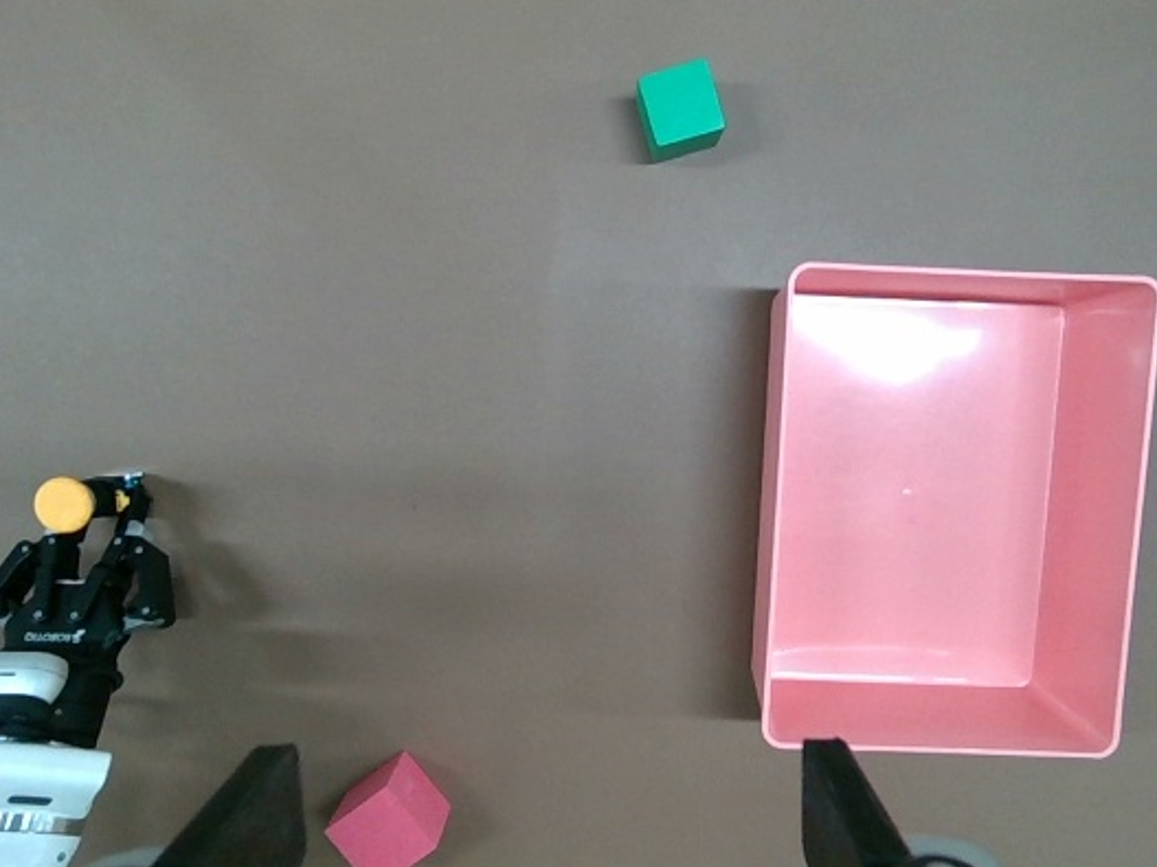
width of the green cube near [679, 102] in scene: 2.1 inches
